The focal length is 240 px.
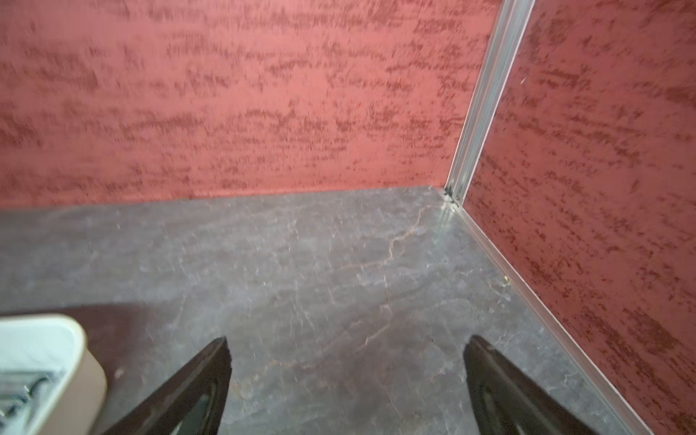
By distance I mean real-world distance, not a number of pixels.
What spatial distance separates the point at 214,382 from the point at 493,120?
0.502 metres

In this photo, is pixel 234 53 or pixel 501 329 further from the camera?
pixel 234 53

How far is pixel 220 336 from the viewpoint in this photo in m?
0.265

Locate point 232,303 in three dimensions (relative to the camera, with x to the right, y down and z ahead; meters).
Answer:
(-0.135, 0.101, 0.298)

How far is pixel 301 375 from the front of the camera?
0.780 ft

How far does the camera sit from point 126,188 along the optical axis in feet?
1.430

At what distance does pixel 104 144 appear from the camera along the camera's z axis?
0.392 m

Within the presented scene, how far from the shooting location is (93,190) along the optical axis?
17.04 inches

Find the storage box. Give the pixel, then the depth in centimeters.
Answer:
(81, 361), 19.2 centimeters

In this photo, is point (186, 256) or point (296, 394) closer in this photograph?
point (296, 394)

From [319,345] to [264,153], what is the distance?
32.3 centimetres

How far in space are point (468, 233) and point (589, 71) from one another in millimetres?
234

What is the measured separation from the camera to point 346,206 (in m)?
0.453

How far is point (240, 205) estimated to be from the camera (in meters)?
0.452

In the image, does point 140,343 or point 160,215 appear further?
point 160,215

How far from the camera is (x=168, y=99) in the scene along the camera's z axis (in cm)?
37.9

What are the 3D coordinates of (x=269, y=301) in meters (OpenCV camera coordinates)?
(-0.091, 0.100, 0.299)

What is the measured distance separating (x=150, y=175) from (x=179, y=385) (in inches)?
18.82
